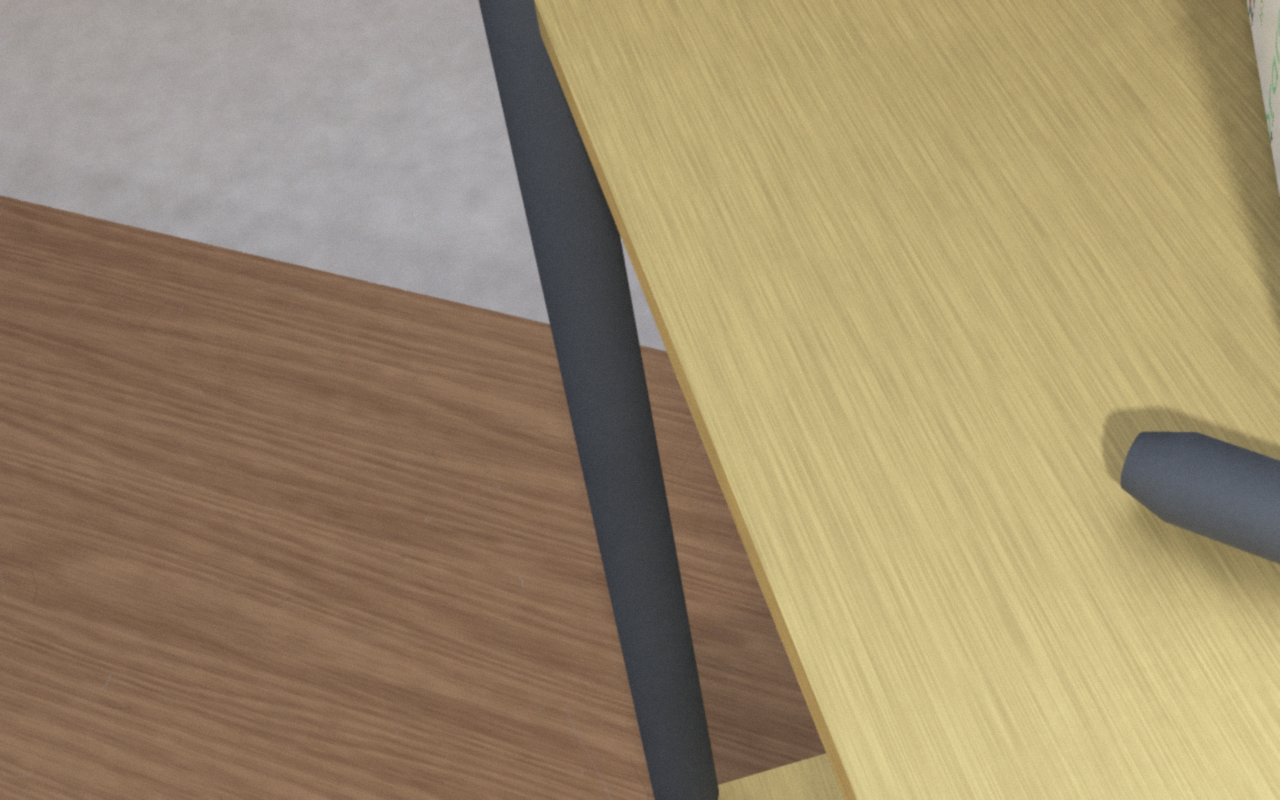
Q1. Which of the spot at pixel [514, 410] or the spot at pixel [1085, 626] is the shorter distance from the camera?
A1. spot at pixel [1085, 626]

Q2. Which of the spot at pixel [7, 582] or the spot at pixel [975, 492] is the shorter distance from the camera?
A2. spot at pixel [975, 492]

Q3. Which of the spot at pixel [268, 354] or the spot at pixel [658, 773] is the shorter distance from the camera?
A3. spot at pixel [658, 773]

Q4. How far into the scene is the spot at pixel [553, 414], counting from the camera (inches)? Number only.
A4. 46.0

